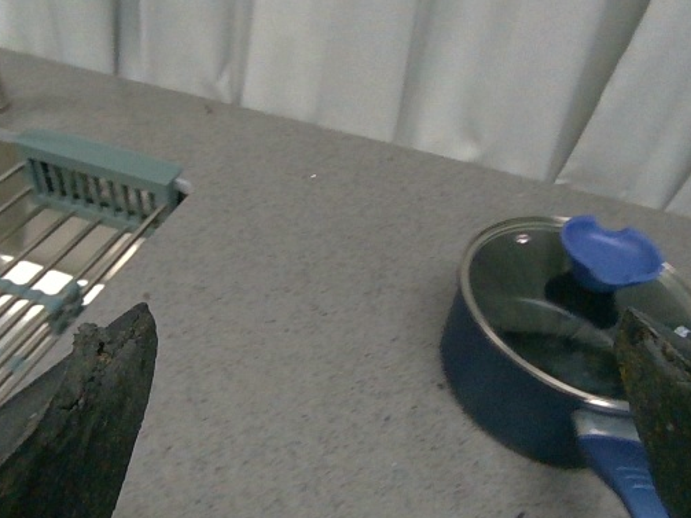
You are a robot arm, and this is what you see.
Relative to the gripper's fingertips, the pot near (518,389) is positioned 10.4 cm to the right, 18.4 cm down and 15.8 cm forward.
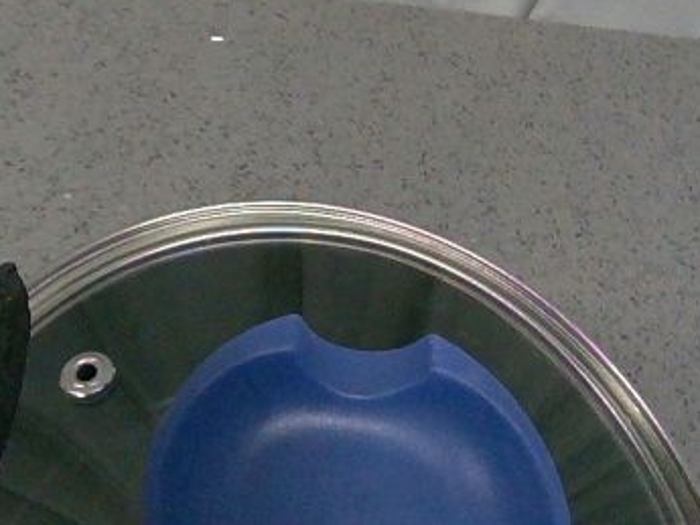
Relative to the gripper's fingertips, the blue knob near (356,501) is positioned 0.1 cm to the left, 3.0 cm down and 0.8 cm back.
